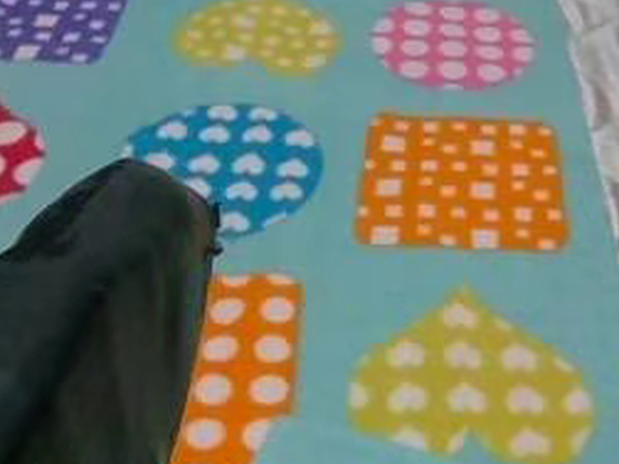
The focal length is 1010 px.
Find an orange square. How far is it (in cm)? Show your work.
Pixel: (450, 183)
Edge pixels: (362, 179), (562, 186)
Span in pixels = √((562 − 362)² + (186 − 179)²) = 200 px
True span ≈ 13.4 cm
Depth = focal length × true span / span in pixels = 1010 × 13.4 / 200 = 67.7 cm
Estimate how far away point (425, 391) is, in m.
0.535
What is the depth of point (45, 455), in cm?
6.3
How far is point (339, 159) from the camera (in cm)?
68.4
